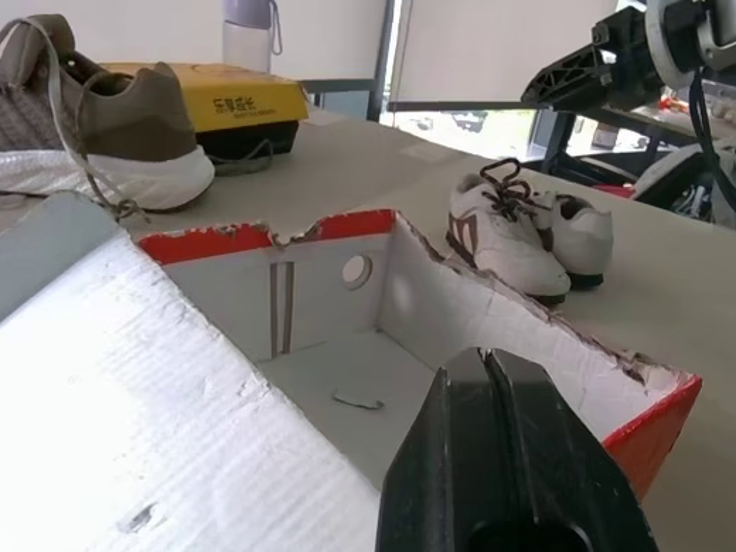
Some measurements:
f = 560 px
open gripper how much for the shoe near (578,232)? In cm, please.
Close to 5.2 cm.
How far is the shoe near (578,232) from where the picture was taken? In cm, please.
Approximately 43.6 cm.
